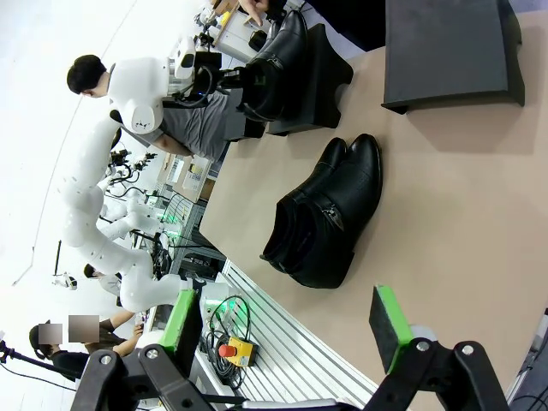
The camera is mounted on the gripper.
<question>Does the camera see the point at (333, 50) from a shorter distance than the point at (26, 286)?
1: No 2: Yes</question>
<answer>2</answer>
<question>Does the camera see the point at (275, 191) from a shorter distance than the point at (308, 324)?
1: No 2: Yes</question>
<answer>1</answer>
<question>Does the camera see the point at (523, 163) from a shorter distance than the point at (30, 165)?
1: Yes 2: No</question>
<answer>1</answer>
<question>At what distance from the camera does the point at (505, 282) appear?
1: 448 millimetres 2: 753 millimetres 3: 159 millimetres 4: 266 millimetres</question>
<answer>4</answer>
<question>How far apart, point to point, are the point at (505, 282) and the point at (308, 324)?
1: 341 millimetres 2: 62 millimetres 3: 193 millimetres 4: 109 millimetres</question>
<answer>1</answer>
